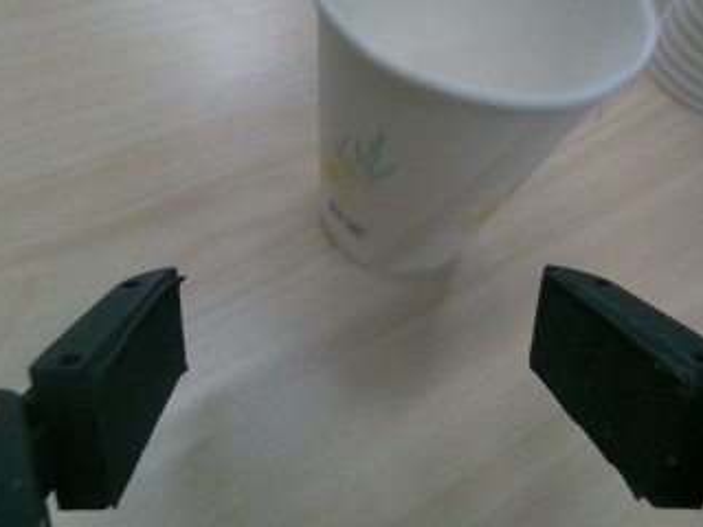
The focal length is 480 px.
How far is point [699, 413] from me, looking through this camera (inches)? 2.6 in
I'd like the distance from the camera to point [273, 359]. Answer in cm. 13.7 cm
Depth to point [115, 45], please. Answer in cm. 19.0 cm
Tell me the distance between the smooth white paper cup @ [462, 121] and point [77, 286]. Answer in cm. 11.7 cm
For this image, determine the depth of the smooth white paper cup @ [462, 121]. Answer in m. 0.095 m
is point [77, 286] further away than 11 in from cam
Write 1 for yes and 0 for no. 0
